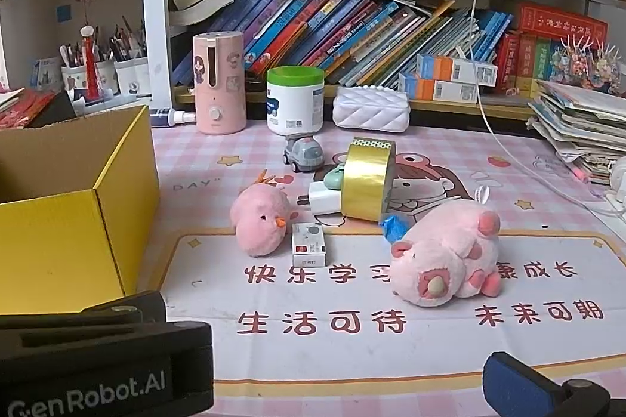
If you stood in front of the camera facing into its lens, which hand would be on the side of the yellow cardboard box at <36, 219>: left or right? Right
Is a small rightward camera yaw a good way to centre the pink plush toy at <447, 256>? Yes
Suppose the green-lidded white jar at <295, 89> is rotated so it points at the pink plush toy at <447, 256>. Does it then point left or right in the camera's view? Right
